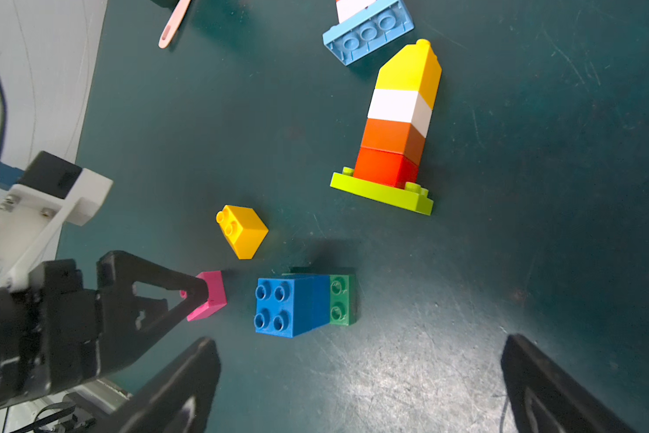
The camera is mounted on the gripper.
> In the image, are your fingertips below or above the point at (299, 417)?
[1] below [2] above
[2] above
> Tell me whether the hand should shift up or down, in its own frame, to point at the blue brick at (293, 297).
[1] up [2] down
[2] down
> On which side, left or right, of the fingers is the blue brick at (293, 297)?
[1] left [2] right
[1] left
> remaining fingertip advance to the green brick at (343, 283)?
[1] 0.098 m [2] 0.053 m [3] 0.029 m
[1] 0.098 m
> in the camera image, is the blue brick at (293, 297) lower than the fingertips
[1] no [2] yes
[1] no
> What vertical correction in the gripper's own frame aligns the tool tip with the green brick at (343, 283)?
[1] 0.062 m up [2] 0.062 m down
[2] 0.062 m down
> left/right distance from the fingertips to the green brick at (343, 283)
0.007 m to the left.
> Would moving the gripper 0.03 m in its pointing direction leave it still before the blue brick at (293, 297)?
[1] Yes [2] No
[1] Yes
